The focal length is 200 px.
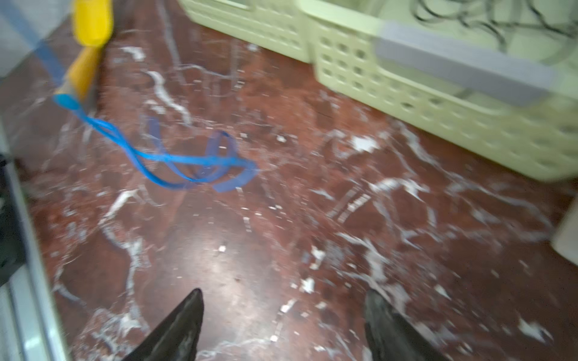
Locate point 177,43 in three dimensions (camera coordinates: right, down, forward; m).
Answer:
(-0.145, -0.178, 0.279)

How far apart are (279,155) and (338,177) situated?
0.060 m

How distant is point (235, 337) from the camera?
16.8cm

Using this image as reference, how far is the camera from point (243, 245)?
0.610ft

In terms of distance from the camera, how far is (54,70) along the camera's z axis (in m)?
0.335

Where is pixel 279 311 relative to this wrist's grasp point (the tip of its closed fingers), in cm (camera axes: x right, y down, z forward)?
(-0.3, 4.8, 7.0)

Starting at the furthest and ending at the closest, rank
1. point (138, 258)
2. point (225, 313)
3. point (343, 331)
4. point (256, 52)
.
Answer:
point (256, 52) > point (138, 258) > point (225, 313) > point (343, 331)

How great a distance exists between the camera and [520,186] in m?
0.149

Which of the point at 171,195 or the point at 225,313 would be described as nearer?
the point at 225,313

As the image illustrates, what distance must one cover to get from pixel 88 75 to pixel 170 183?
217 millimetres

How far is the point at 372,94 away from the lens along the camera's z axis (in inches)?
6.76

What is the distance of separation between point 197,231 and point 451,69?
22.0 cm

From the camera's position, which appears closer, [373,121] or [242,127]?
[373,121]

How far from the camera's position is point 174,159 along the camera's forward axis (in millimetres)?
230

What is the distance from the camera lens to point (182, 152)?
0.229 m

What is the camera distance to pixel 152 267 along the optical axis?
0.662ft

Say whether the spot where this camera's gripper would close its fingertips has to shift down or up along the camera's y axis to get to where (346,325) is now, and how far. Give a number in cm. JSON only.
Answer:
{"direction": "down", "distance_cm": 5.0}

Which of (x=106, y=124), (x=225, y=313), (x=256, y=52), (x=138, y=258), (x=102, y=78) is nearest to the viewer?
(x=225, y=313)

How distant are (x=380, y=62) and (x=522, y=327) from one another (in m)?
0.185

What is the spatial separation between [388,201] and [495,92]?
9.0cm

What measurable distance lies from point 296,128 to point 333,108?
0.133 ft

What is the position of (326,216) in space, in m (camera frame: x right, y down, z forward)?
(0.038, 0.028, 0.175)

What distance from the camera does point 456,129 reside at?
148 mm

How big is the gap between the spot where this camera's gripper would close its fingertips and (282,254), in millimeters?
81

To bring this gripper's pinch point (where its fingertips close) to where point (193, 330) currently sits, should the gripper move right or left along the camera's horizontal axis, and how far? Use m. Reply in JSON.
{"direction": "left", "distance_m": 0.038}

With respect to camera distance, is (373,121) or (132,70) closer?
(373,121)

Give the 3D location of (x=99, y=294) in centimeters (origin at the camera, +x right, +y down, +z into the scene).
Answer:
(-18.9, 10.9, 20.8)
